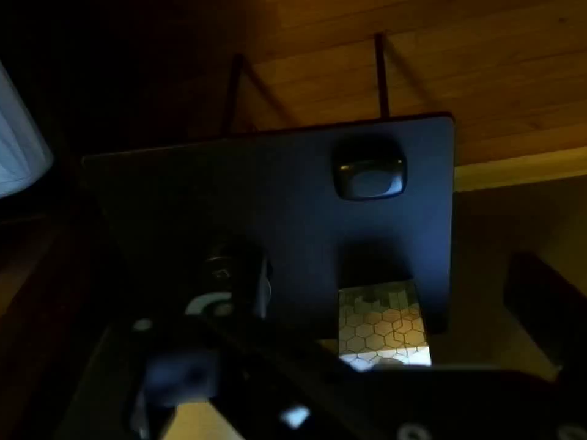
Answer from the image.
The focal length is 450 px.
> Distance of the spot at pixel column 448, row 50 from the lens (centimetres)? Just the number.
111.1
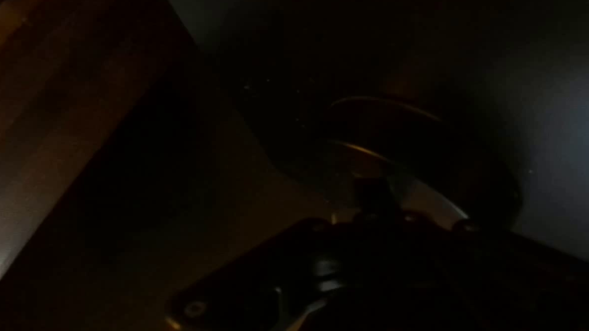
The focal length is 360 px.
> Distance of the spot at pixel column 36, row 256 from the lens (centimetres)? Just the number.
36.6
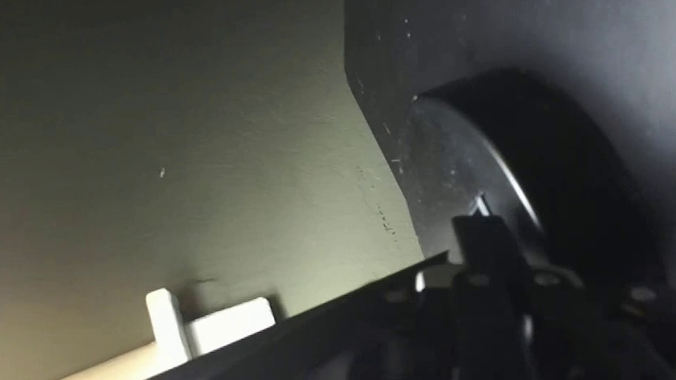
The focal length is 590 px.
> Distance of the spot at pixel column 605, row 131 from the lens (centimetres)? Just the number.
16.0
